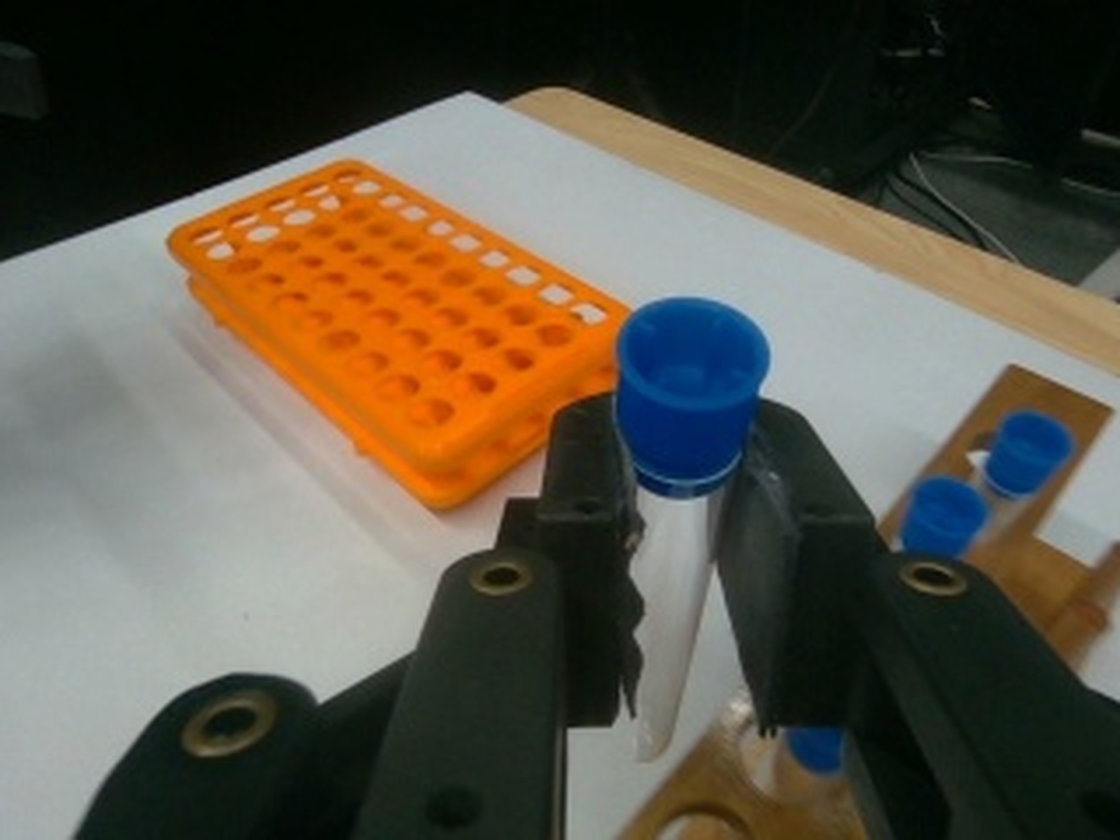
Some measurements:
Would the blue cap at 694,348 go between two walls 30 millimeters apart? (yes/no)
Yes.

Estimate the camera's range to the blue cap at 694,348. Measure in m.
It's 0.078 meters away.

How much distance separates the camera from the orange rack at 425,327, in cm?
Close to 34.3 centimeters.

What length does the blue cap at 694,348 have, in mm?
Around 21 millimeters long.

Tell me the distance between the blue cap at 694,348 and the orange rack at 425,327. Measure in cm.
Estimated: 28.1 centimeters.

